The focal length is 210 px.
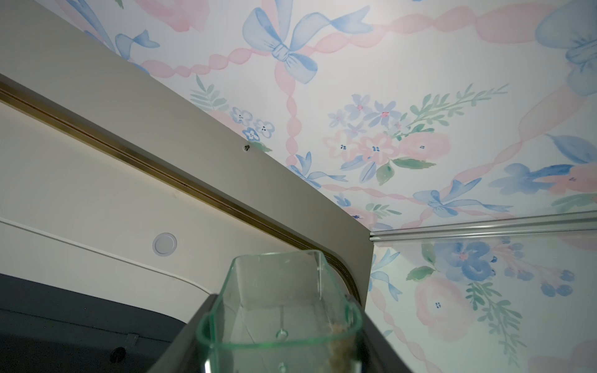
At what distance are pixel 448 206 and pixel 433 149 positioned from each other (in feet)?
0.747

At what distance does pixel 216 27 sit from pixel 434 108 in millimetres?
408

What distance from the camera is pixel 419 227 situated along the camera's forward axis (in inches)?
28.18

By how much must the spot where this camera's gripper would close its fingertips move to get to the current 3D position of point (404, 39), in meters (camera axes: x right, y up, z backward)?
(0.173, 0.250, -0.207)

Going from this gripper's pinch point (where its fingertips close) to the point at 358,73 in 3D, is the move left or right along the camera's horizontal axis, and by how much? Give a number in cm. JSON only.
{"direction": "right", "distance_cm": 12.6}

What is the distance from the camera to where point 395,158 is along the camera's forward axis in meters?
0.499

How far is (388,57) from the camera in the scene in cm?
32.9

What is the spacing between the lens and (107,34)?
1.424 feet

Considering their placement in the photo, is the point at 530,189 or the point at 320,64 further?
the point at 530,189

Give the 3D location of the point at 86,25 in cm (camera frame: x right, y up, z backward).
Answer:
(-41.1, 31.3, -43.2)

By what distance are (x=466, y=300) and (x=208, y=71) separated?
0.837 metres

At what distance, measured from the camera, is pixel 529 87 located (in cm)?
30.5

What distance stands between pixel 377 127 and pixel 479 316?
20.52 inches

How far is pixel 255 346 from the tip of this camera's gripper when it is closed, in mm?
32

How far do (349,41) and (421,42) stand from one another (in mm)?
101

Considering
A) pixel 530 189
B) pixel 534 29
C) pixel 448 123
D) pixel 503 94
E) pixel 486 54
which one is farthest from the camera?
pixel 530 189

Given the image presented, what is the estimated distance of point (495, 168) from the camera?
17.14 inches

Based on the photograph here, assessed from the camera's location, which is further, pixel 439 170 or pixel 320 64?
pixel 439 170

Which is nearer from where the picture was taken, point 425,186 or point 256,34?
point 256,34

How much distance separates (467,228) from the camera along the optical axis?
616 millimetres

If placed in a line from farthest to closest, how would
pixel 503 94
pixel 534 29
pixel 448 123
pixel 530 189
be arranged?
pixel 530 189
pixel 448 123
pixel 503 94
pixel 534 29

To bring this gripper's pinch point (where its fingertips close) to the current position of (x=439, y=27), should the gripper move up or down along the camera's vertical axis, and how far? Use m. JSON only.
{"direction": "up", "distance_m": 0.250}

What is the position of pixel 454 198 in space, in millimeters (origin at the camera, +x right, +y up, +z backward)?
(443, -28, -547)

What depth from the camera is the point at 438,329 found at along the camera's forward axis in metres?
0.573

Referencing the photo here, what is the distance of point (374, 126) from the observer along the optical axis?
1.445 ft

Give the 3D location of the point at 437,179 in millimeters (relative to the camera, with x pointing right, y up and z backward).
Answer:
(373, 17, -511)

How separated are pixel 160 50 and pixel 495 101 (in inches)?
24.31
